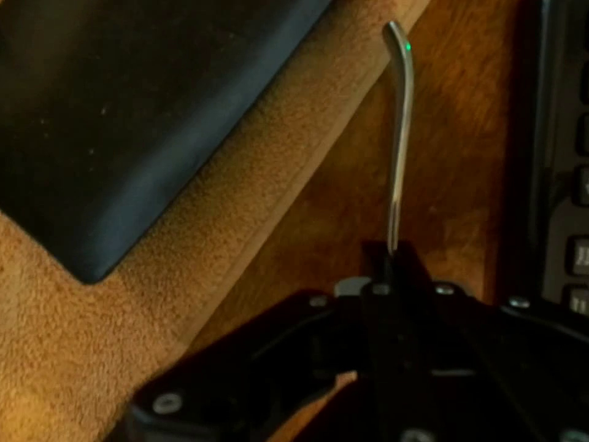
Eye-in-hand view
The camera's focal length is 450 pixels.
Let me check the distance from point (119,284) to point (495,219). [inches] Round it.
about 6 in
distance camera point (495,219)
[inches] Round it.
about 7 in
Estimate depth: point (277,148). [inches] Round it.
about 8 in
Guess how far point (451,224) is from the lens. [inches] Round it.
about 7 in
